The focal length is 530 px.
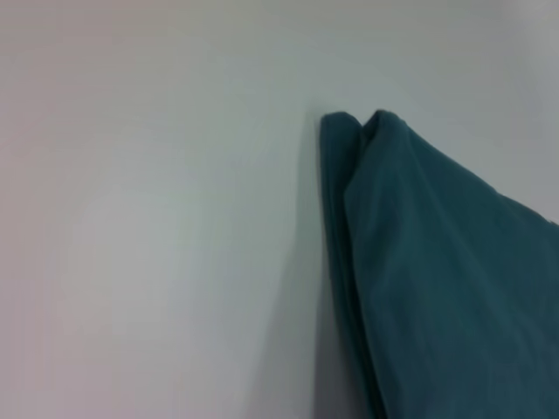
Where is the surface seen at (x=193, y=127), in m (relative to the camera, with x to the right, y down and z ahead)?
(-0.040, -0.043, 0.266)

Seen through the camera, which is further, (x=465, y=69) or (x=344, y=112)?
(x=465, y=69)

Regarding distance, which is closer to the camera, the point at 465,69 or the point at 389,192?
the point at 389,192

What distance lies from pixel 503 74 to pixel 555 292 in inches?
10.92

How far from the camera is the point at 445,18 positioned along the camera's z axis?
1.807ft

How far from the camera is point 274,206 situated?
0.884 ft

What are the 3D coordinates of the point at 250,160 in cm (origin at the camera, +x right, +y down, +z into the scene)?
(-1.2, -2.7, 27.5)

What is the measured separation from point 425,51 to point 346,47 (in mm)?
115

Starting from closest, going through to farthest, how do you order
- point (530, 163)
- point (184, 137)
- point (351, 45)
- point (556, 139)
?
point (184, 137) < point (351, 45) < point (530, 163) < point (556, 139)

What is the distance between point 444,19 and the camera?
0.546 m

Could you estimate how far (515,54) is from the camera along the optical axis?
2.031 ft

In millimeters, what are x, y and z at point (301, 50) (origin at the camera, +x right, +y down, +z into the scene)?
(19, -109, 358)

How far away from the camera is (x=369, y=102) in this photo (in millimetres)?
370

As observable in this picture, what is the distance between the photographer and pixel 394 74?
0.415 metres

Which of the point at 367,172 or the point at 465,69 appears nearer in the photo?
the point at 367,172

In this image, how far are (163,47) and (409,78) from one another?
0.721ft

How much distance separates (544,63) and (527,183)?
305 mm

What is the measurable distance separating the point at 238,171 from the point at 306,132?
0.064m

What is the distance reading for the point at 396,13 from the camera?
0.483m

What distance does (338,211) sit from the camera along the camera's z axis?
0.294m

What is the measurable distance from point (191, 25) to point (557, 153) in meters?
0.390

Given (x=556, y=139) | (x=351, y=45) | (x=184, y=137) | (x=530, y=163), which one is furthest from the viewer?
(x=556, y=139)

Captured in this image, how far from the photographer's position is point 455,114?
43.8cm
